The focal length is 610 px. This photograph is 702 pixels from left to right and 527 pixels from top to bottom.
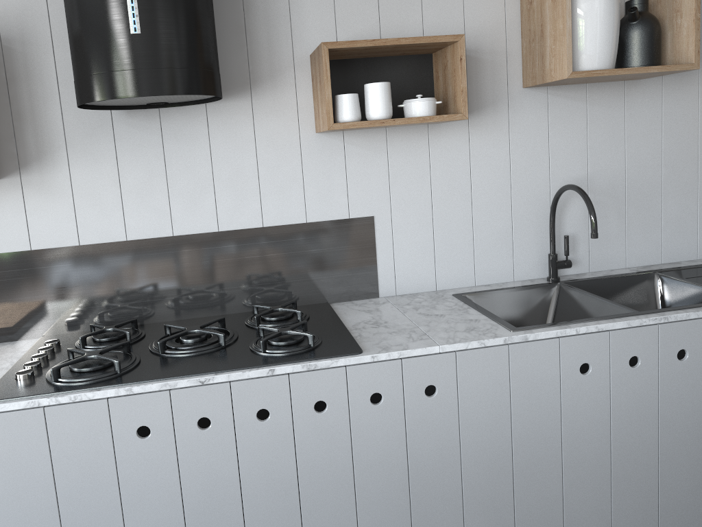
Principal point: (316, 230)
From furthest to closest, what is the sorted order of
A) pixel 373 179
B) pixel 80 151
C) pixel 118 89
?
pixel 373 179 → pixel 80 151 → pixel 118 89

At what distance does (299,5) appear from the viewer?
2022 millimetres

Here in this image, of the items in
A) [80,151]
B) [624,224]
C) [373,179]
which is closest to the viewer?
[80,151]

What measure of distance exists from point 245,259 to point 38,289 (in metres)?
0.69

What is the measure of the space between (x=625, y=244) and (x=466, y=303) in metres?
0.77

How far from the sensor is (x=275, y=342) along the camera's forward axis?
1.70m

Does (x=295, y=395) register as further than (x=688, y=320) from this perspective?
No

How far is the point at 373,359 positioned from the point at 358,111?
76 cm

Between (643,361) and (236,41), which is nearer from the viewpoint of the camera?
(643,361)

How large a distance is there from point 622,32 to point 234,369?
1.67 metres

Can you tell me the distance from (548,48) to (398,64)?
49 centimetres

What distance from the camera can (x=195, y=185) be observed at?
2044 millimetres

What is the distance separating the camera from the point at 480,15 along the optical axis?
2120 millimetres

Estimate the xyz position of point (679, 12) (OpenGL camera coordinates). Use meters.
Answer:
(1.20, 0.72, -2.00)

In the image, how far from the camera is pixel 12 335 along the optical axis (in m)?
2.01

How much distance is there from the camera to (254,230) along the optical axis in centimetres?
209

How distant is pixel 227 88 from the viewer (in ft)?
6.63

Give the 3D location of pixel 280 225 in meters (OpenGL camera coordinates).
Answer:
(-0.12, 0.02, -2.10)

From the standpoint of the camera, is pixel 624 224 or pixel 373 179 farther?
pixel 624 224

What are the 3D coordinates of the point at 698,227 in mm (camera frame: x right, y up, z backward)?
(1490, 14, -2358)

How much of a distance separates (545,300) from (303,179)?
3.17 ft

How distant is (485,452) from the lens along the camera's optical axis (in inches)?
67.0

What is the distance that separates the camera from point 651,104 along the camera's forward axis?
2263 mm
